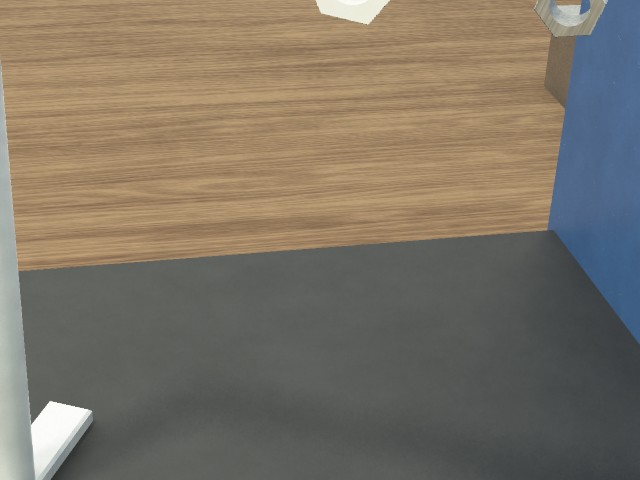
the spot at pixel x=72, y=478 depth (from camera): 81 centimetres
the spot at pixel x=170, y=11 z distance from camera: 394 centimetres
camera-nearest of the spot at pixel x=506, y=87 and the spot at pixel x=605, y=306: the spot at pixel x=605, y=306
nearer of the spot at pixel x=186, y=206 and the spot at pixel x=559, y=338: the spot at pixel x=559, y=338
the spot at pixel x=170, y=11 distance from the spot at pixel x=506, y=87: 106 centimetres
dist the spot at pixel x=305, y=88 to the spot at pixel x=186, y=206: 72 centimetres
